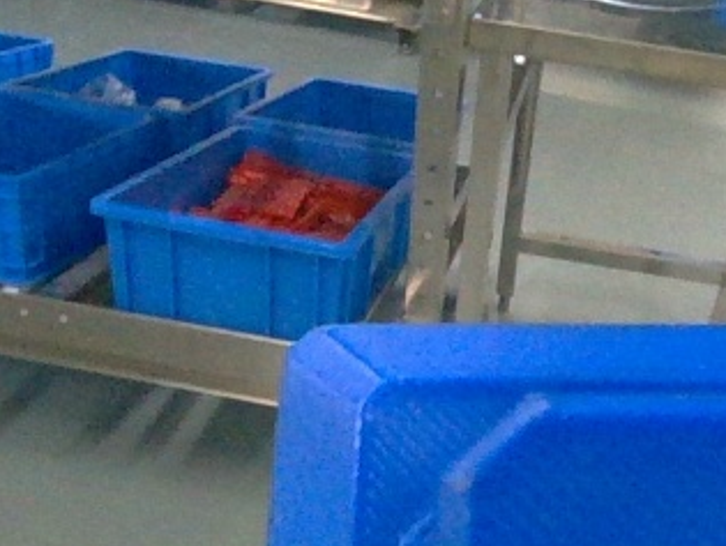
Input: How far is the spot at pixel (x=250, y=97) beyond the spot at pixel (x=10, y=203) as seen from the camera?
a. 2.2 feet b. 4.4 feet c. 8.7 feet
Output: a
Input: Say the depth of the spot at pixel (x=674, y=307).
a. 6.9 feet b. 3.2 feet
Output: a
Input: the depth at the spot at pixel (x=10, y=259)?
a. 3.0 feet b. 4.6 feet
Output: b
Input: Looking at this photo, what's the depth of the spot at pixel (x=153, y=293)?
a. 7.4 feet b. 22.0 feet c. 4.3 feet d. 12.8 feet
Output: c
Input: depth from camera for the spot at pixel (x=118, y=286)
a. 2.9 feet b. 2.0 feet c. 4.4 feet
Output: c
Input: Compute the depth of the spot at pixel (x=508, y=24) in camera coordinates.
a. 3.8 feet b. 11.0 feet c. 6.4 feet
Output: a
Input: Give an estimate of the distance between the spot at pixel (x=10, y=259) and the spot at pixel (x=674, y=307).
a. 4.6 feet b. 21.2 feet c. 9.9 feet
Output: a
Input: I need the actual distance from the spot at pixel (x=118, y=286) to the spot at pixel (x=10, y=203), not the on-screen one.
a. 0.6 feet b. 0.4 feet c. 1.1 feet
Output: a
